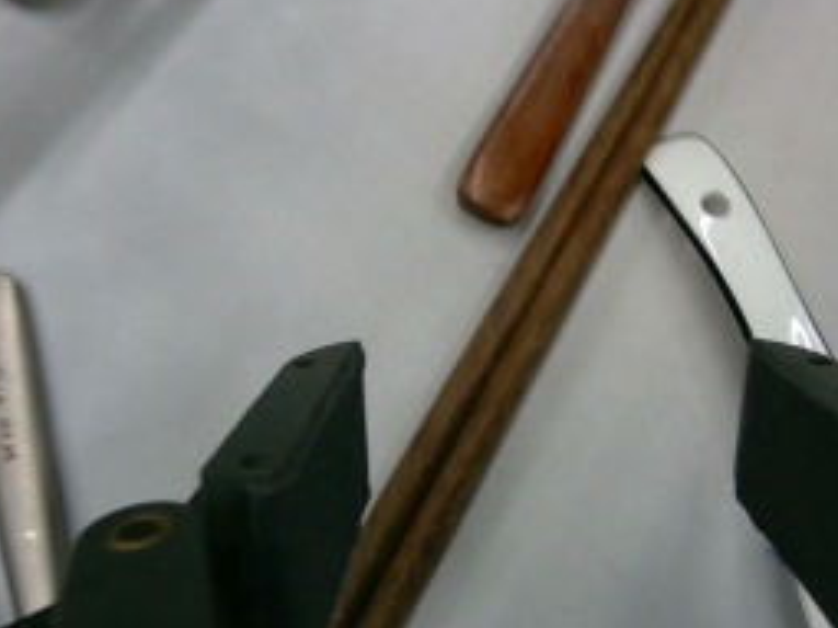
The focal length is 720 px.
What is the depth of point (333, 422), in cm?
8.2
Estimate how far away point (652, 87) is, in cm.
15.7
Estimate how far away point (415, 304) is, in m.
0.15
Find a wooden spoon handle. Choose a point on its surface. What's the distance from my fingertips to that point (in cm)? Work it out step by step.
Where the fingertips would meet: pixel (556, 390), depth ~ 11.4 cm
Wooden spoon handle: pixel (517, 149), depth ~ 15.0 cm
Forward = object depth - fingertip depth = 15.0 - 11.4 = 3.6 cm
Right of the fingertips ~ -0.5 cm
Down from the fingertips ~ -4.8 cm
Distance = sqrt(forward**2 + right**2 + down**2) = sqrt(3.6**2 + (-0.5)**2 + (-4.8)**2) = 6.0 cm
